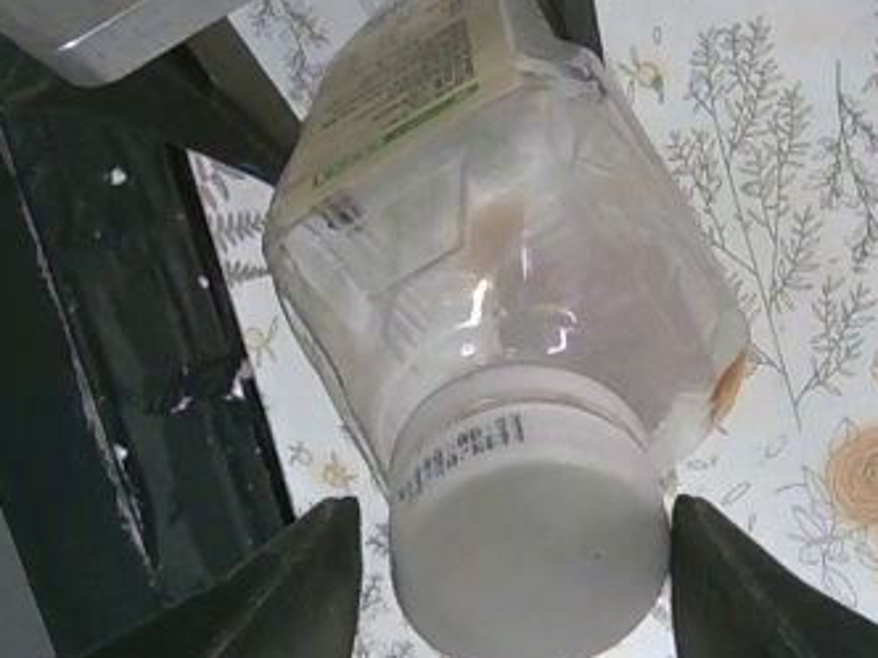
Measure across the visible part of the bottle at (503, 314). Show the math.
Actual span ≈ 7.6 cm
Opposite edges: (325, 385), (701, 237)
Span in pixels = sqrt((701 - 325)^2 + (385 - 237)^2) = 404 px
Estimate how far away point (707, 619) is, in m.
0.12
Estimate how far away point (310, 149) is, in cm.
20.6
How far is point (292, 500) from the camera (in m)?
0.43
